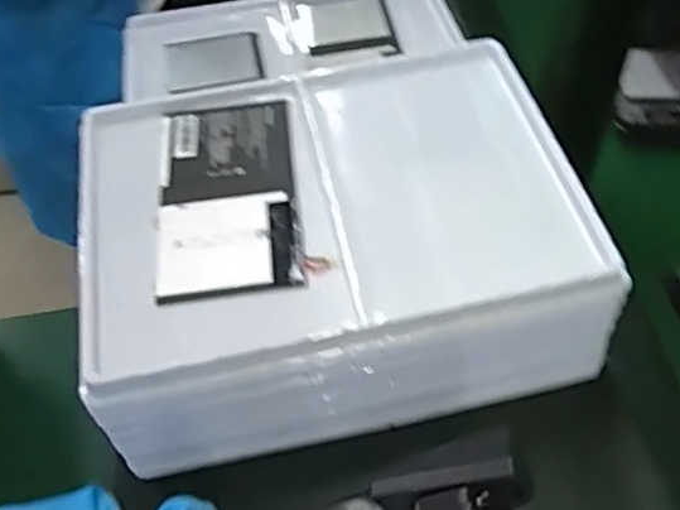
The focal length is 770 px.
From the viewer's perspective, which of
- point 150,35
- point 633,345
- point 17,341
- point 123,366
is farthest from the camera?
point 17,341

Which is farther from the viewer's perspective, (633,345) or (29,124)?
(29,124)

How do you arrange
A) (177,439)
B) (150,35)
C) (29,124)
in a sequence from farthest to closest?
(29,124) > (150,35) > (177,439)

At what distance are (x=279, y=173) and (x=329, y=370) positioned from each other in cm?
14.4

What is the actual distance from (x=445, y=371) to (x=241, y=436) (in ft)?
0.449

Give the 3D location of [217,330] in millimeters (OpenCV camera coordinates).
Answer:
(-71, 44, 449)

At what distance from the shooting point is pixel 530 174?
1.861ft

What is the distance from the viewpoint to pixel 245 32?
78.1 centimetres

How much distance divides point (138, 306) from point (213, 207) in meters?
0.085

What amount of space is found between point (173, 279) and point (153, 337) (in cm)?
4.2

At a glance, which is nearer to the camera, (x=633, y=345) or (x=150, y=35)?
(x=633, y=345)

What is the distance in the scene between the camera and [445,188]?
22.65 inches

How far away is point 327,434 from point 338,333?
0.107 m

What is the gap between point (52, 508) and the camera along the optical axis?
368 mm

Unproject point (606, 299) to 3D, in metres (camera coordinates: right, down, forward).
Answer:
(0.161, 0.027, 0.459)

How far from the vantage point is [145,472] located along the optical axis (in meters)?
0.502

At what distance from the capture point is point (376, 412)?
0.505 m

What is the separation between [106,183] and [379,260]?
203 millimetres

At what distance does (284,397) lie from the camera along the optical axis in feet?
1.551

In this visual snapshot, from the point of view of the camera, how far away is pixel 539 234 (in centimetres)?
56.9

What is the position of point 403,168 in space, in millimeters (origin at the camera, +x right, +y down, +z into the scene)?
(47, -65, 576)

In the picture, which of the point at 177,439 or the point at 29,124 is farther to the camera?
the point at 29,124

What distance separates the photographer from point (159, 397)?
1.465ft
